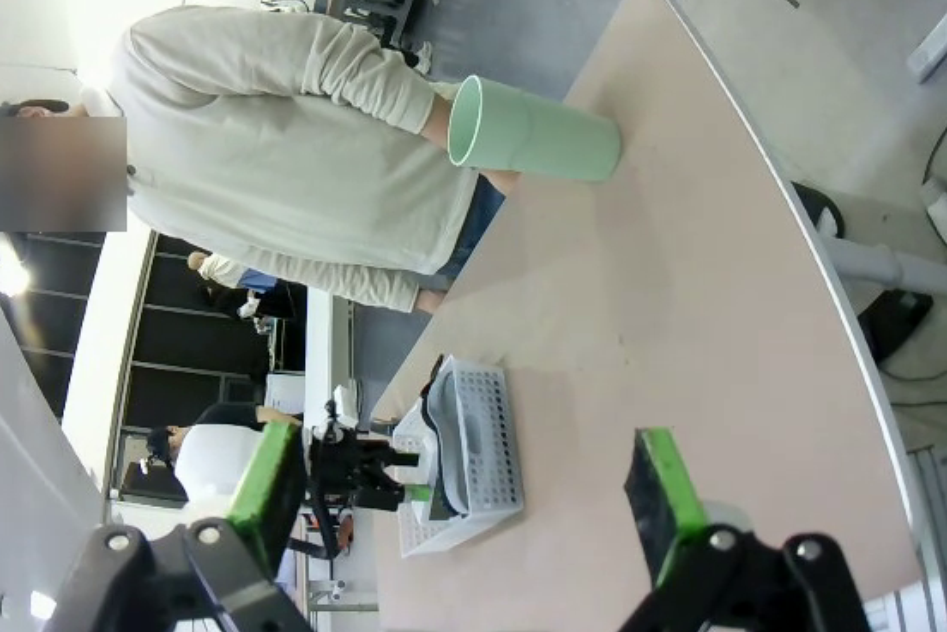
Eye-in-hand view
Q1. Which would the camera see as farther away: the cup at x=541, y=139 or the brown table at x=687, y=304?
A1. cup

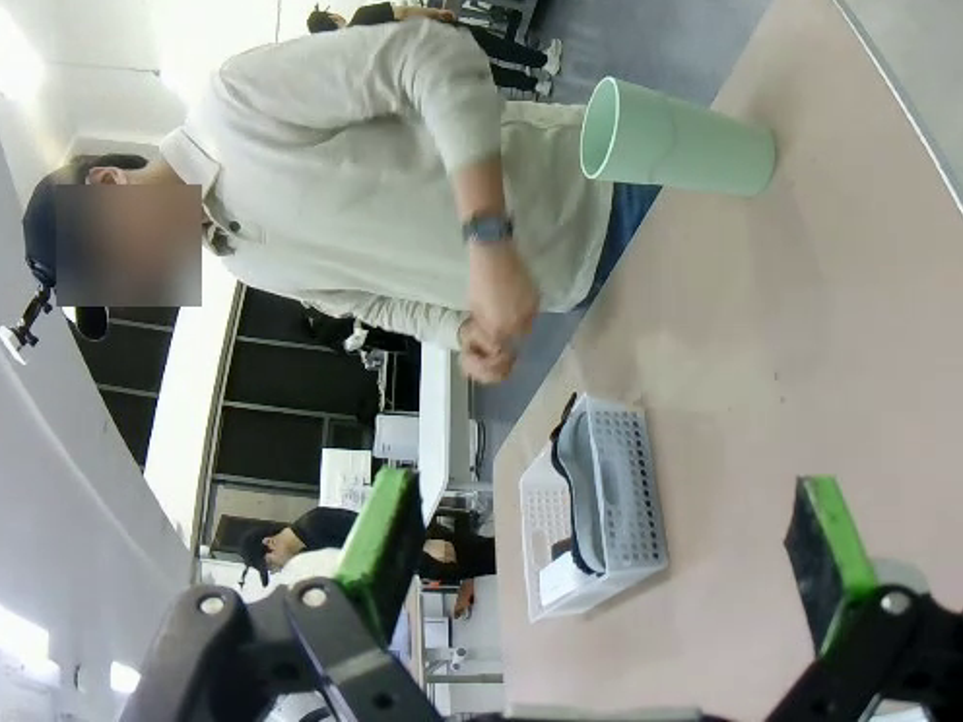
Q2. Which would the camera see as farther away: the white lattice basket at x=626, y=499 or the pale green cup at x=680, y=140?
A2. white lattice basket

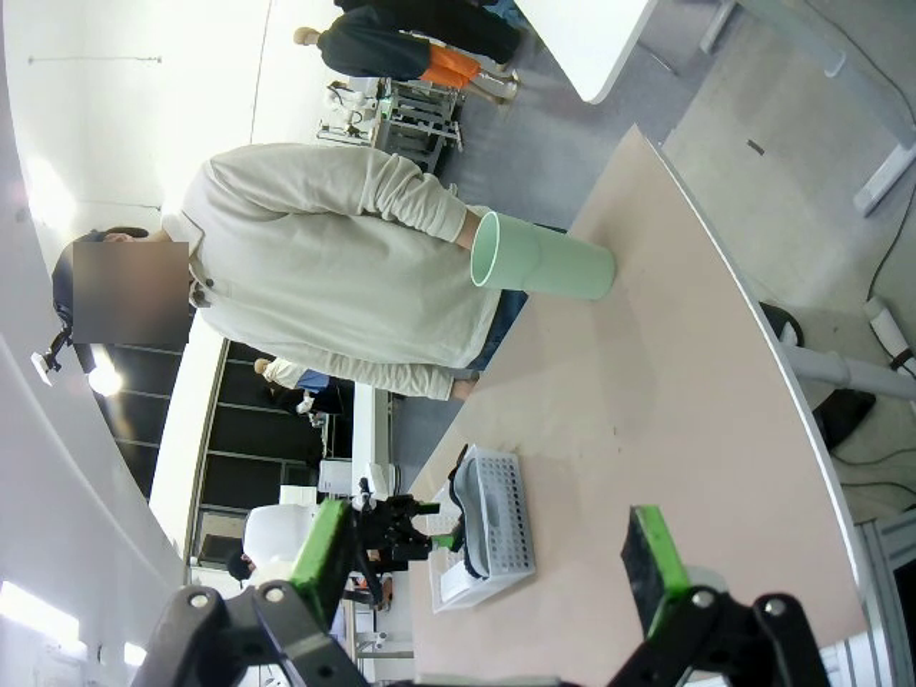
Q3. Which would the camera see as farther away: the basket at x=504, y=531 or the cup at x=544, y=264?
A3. basket

